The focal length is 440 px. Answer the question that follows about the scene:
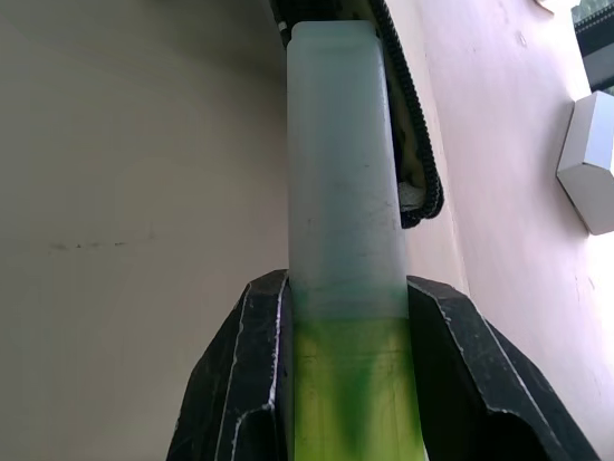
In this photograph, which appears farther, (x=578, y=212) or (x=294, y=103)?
(x=578, y=212)

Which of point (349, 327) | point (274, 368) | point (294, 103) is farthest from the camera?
point (294, 103)

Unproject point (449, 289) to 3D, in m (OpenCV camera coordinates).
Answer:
(0.027, 0.011, 0.085)

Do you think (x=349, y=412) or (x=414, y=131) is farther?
(x=414, y=131)

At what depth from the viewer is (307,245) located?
9.0 cm

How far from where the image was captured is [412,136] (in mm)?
133

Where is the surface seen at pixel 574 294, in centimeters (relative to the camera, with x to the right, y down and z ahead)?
(24.0, 5.7, 39.1)

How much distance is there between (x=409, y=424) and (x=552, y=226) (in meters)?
0.381

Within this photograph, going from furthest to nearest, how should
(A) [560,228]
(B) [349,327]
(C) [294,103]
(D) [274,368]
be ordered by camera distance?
(A) [560,228], (C) [294,103], (B) [349,327], (D) [274,368]

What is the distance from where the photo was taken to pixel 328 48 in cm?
10.6

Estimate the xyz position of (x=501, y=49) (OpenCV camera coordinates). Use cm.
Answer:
(19.4, -18.0, 43.9)

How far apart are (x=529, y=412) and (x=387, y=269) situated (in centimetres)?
3.7

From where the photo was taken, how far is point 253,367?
0.063m

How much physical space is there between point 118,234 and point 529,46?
519 millimetres

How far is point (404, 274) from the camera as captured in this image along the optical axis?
9.0 centimetres

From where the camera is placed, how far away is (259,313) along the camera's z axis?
0.249 feet

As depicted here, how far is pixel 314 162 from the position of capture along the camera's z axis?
0.096m

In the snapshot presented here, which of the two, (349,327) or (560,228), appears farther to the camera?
(560,228)

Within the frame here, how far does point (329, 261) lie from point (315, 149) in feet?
0.085

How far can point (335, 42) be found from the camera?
10.7 centimetres

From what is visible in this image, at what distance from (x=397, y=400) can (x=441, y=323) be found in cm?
1.7

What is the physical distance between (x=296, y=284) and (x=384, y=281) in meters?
0.017

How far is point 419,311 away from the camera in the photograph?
0.271ft
